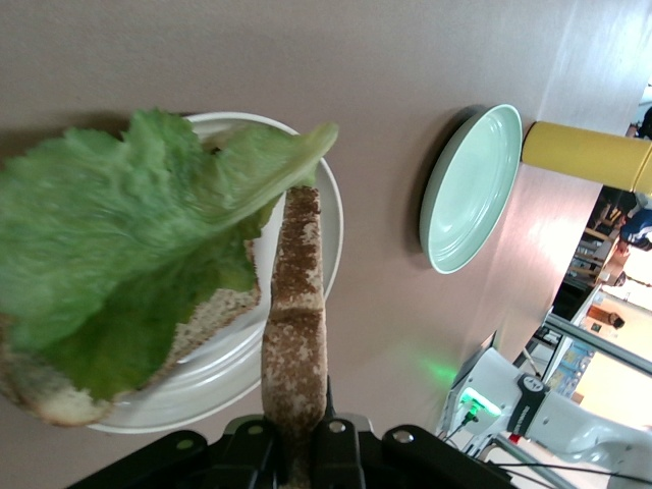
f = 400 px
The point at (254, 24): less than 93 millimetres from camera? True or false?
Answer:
False
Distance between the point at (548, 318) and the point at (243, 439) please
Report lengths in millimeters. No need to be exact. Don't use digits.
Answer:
One thousand five hundred sixty-four millimetres
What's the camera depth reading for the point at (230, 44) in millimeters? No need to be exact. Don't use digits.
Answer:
Two hundred seven millimetres
